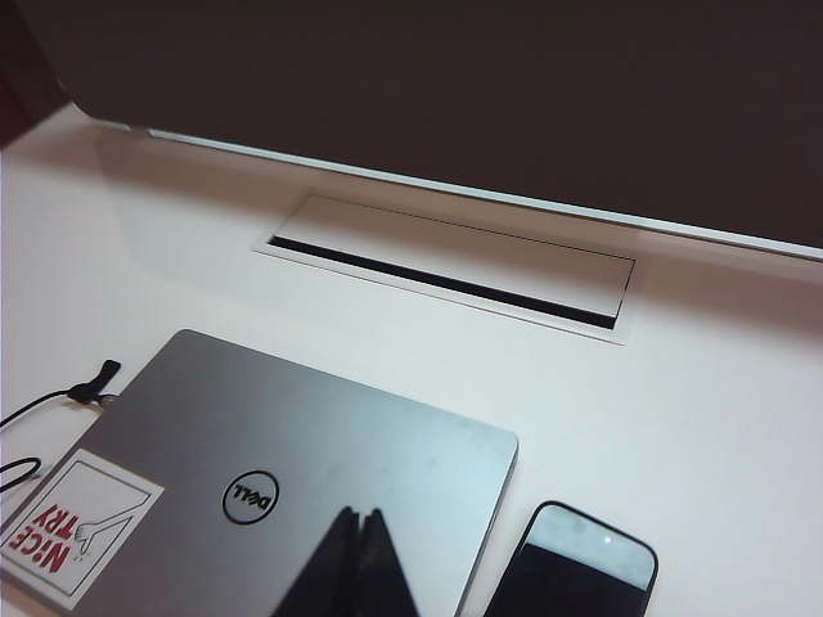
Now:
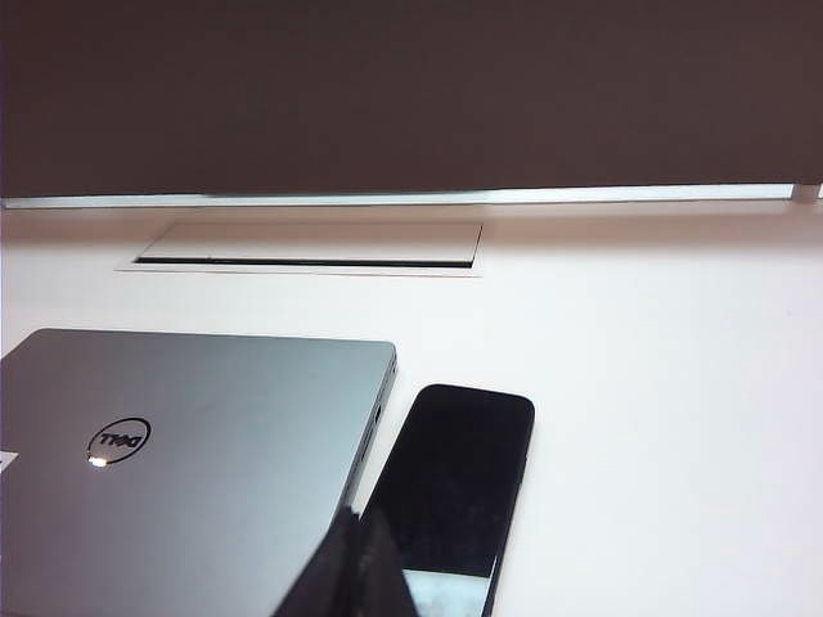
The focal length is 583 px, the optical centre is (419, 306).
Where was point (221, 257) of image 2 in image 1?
[352, 253]
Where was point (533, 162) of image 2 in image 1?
[711, 205]
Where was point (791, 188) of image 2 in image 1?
out of view
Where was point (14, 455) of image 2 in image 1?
[161, 490]
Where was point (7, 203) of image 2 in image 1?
[151, 131]
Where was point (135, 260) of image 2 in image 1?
[270, 240]
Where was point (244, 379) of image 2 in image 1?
[367, 448]
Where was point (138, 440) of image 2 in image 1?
[267, 501]
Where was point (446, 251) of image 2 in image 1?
[590, 296]
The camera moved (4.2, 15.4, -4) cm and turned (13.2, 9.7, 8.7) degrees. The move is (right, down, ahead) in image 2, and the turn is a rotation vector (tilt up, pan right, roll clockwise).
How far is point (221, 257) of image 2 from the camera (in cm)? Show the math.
Same point in image 1: (352, 253)
Lens distortion: small
Without the rotation = (352, 253) rotated by (-13.2, -9.7, -8.7) degrees = (251, 407)
Parallax in y = 407 - 257 = 150 px
Pixels from centre = 407 - 306 = 101 px
Depth = (focal length × move down - pixels from centre × move ahead) / parallax = (583 × 15.4 - 101 × (-4)) / 150 = (8978.2 - (-404)) / 150 = 9382.2 / 150 = 62.5 cm
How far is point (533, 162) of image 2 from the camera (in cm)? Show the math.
Same point in image 1: (711, 205)
Lens distortion: small
Without the rotation = (711, 205) rotated by (-13.2, -9.7, -8.7) degrees = (585, 310)
Parallax in y = 310 - 162 = 148 px
Pixels from centre = 310 - 306 = 4 px
Depth = (focal length × move down - pixels from centre × move ahead) / parallax = (583 × 15.4 - 4 × (-4)) / 148 = (8978.2 - (-16)) / 148 = 8994.2 / 148 = 60.8 cm
